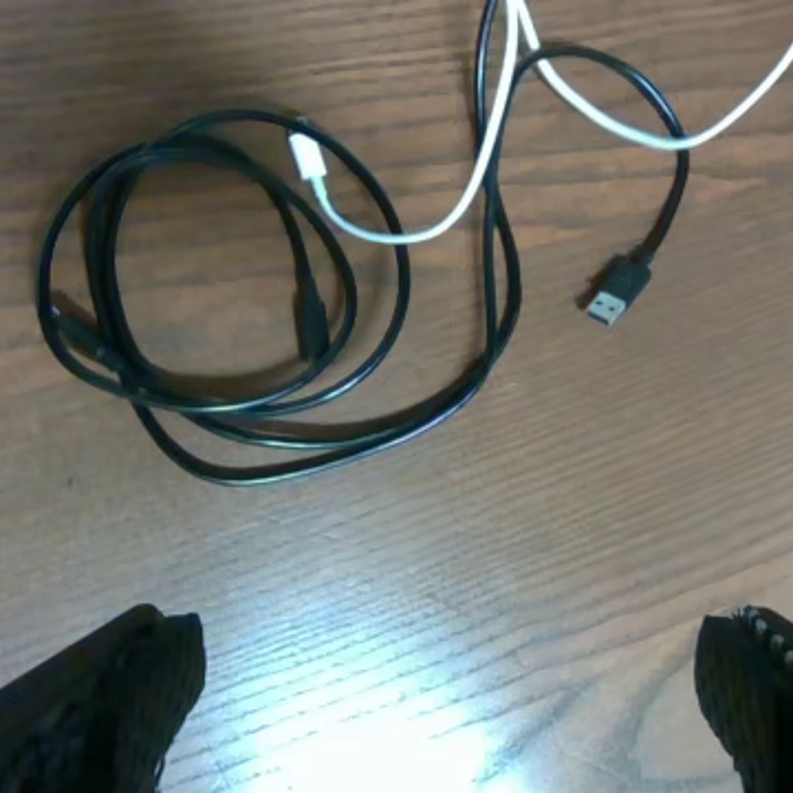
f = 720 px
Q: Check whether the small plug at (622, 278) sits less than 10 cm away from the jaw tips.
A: No.
